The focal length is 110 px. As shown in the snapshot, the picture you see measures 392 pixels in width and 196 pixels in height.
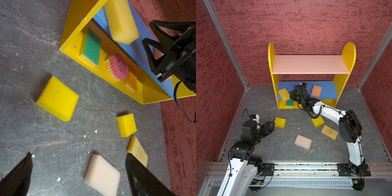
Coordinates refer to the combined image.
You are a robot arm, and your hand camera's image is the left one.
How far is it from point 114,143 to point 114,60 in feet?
0.924

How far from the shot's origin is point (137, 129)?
0.552 m

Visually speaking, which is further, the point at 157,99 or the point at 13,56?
the point at 157,99

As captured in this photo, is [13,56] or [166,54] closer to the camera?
[13,56]

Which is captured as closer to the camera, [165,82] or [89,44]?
[89,44]

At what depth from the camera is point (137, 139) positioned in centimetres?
48.5

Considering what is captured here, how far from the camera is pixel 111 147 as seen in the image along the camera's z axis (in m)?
0.394

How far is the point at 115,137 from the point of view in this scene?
0.417m

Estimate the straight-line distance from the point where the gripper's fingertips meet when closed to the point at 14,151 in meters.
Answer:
0.174

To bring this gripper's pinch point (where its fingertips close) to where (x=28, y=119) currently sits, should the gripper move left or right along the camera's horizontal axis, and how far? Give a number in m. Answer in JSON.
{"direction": "left", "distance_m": 0.131}

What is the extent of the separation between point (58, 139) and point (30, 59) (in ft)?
0.631

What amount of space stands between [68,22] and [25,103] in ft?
0.841

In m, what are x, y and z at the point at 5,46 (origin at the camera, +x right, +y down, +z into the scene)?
(-0.200, -0.104, 0.206)

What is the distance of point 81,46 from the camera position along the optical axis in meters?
0.362

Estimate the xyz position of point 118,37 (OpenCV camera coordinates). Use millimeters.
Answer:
(43, -130, 266)

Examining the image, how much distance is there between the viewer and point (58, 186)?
0.769 ft

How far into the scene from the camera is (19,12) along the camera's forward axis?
0.243 meters

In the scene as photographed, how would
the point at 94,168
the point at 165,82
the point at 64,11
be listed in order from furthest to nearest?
the point at 165,82, the point at 64,11, the point at 94,168

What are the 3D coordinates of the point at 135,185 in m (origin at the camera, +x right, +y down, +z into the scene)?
(0.026, 0.060, 0.087)

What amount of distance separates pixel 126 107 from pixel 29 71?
1.355ft

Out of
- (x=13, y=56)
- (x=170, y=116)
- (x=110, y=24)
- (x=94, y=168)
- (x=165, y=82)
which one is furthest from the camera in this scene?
(x=170, y=116)

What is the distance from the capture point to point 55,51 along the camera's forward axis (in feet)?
0.986

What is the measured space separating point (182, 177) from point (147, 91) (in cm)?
50.3

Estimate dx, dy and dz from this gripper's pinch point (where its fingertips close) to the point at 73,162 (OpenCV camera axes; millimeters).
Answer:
(-45, 101, 181)

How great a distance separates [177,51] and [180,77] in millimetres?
52

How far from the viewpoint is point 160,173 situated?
0.625 metres

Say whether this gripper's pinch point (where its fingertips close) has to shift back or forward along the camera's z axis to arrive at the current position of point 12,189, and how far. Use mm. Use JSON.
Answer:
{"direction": "back", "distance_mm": 33}
